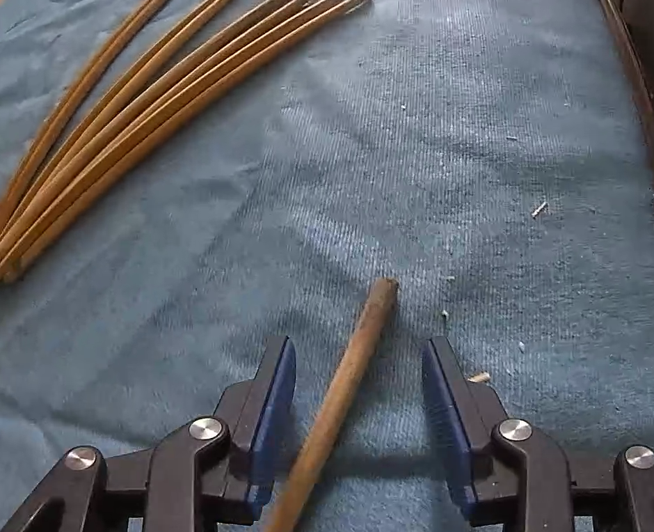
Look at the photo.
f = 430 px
<question>Where along the depth axis is the spot at pixel (423,514), counting from the camera in millimeters? Roughly is fine. Just the number.</question>
<answer>110</answer>
<question>please estimate depth for the spot at pixel (408,444)
In millimeters, please. Roughly is fine. Just the number.</question>
<answer>119</answer>
<question>In this image, is the spot at pixel (195,202) over 97 mm away from the camera? Yes or no?</question>
<answer>yes</answer>
<question>The spot at pixel (19,290) — depth in millimeters? Roughly is fine. Just the number.</question>
<answer>174</answer>
<question>Let me know the depth of the spot at pixel (110,216). In millimeters, please. Roughly is fine. Just the number.</question>
<answer>175</answer>
<question>What's the camera depth reading for the spot at pixel (390,102) in millimeters? Roughly is fine. Just the number.</question>
<answer>163</answer>
